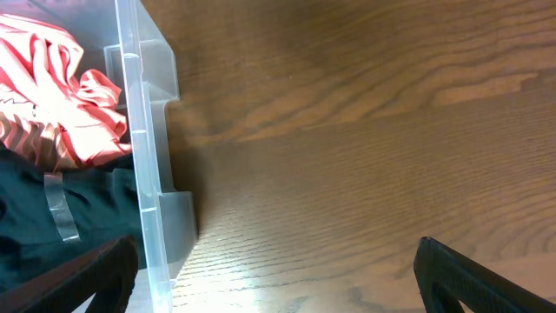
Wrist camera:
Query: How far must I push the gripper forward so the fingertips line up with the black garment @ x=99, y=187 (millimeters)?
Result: It's 130 millimeters.
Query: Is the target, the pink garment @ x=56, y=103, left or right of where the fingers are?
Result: I'd say left.
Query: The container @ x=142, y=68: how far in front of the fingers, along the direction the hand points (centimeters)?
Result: About 12 centimeters along the axis.
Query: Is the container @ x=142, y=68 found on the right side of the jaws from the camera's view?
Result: No.
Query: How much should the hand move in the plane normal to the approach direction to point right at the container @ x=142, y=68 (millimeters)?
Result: To center the container @ x=142, y=68 on the tool axis, the gripper moves 91 millimeters to the left and 46 millimeters up.
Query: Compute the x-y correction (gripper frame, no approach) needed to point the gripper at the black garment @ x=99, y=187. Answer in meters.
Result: The gripper should go 0.15 meters to the left and 0.05 meters down.
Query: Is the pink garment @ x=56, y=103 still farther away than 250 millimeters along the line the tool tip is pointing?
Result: No.
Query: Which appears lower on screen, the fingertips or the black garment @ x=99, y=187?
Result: In the camera image, the fingertips appear lower than the black garment @ x=99, y=187.
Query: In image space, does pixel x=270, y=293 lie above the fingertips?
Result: No.
